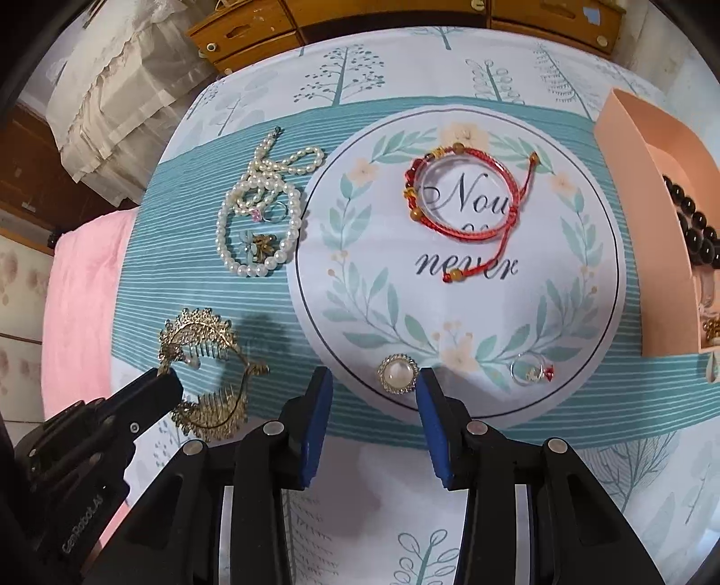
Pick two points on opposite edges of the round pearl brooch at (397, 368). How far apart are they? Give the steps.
Actual span ~ 2.0 cm
Opposite edges: (391, 393), (402, 354)
Span in the image = sqrt((402 - 391)**2 + (393 - 354)**2) = 41 px
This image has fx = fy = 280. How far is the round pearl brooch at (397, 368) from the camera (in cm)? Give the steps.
Depth = focal length * actual span / span in the image = 280 * 2.0 / 41 = 13.7 cm
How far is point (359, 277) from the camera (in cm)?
14.4
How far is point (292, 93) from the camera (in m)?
0.194
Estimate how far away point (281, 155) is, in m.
0.176
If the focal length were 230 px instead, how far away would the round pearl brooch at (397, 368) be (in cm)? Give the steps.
Depth = focal length * actual span / span in the image = 230 * 2.0 / 41 = 11.2 cm
